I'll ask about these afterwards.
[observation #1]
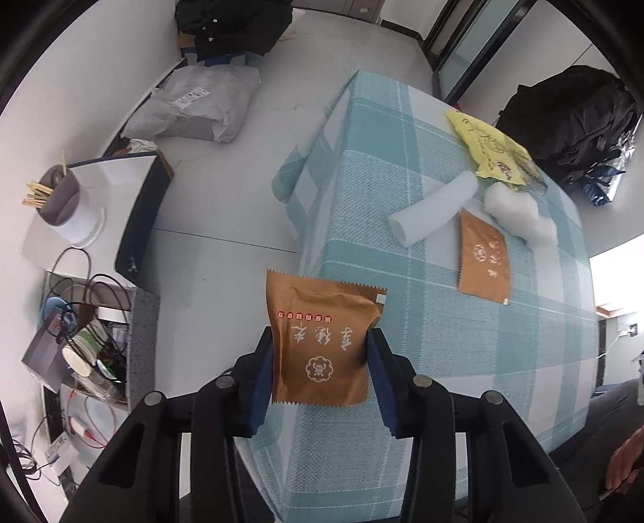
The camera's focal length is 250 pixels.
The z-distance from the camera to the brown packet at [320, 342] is 10.8 cm.
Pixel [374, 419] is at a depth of 11.6 cm.
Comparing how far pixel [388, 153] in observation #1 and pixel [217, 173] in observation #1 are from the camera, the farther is pixel [217, 173] in observation #1.
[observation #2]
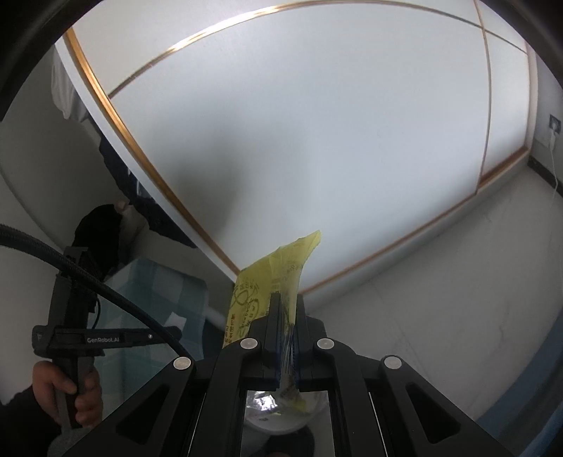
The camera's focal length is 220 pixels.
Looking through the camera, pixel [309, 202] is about 37.6 cm away.
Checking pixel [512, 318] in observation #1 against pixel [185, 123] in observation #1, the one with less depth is pixel [512, 318] in observation #1.
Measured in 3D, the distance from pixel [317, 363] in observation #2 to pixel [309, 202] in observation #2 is 32.9 cm.
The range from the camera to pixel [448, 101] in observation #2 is 28.7 cm.
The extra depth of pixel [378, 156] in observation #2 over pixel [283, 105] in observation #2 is 10.2 cm.
